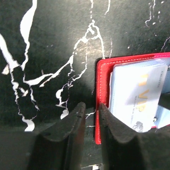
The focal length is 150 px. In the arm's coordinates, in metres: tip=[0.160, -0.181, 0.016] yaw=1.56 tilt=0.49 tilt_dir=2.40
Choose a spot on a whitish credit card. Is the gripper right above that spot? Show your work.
Whitish credit card: at (137, 92)
Where the gripper would land: (90, 103)
Gap right in the image ≈ 0.045 m
Gap up in the image ≈ 0.010 m
Image right, in the arm's axes = (cos(yaw), sin(yaw)) = (cos(1.56), sin(1.56)) = (0.011, 1.000)
Image up, in the arm's axes = (-sin(yaw), cos(yaw)) = (-1.000, 0.011)
Move = gap right × image right + gap up × image up = 0.045 × (0.011, 1.000) + 0.010 × (-1.000, 0.011) = (-0.010, 0.045) m
New position = tip + move = (0.160, -0.181) + (-0.010, 0.045) = (0.150, -0.136) m
Distance to move = √((-0.010)² + 0.045²) = 0.046 m
Lined up (within 0.02 m)? 0.046 ≥ 0.02, so no
